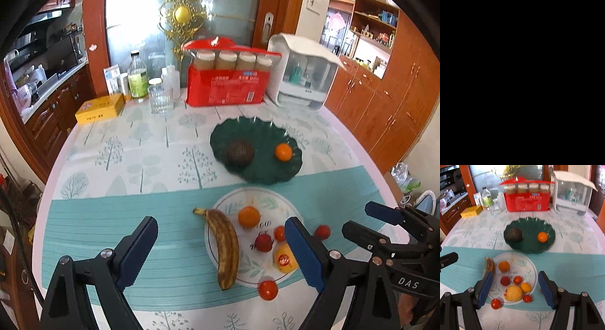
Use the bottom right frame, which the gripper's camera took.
Report the depth value at the dark green plate seen at (529, 225). (Unit: inches) 17.8
Who's farther from the camera here, pixel (490, 207) or the orange seen at (542, 236)? pixel (490, 207)
What is the depth value of pixel (524, 210), in inches? 21.9
Would you say the yellow fruit seen at (513, 293) sits under 7 inches away from the camera? No.
